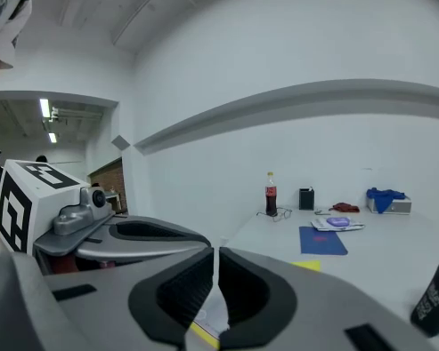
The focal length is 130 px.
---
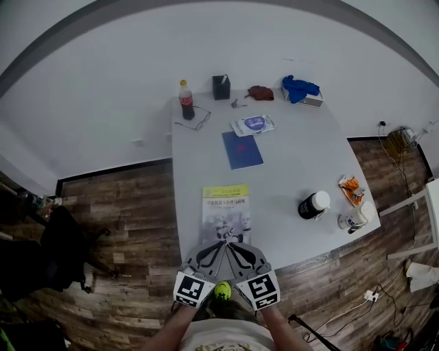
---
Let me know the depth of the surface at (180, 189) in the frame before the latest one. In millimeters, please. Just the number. 1431
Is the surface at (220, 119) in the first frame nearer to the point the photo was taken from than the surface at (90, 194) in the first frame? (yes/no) no
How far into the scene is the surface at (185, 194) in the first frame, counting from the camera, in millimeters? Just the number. 1392
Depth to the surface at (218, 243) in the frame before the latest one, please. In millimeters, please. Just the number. 1228
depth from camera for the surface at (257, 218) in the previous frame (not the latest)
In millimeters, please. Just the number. 730
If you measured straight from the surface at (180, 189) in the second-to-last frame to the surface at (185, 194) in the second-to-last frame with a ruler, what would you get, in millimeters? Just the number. 90
